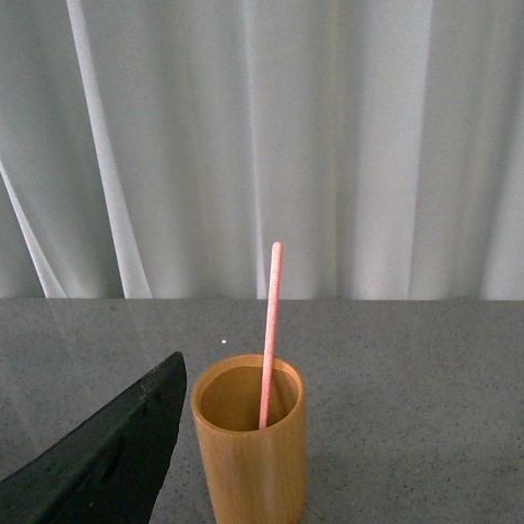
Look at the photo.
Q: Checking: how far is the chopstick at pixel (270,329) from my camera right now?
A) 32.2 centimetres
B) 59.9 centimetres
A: A
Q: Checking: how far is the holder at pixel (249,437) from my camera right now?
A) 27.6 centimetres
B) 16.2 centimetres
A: A
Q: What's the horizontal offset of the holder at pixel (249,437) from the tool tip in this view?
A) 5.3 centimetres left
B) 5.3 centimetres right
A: A
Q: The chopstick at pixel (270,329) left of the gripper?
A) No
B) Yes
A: B
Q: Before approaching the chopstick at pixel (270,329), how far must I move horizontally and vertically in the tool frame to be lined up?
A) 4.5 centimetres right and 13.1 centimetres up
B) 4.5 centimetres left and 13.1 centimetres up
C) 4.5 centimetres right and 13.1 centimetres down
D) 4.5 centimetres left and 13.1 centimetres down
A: D
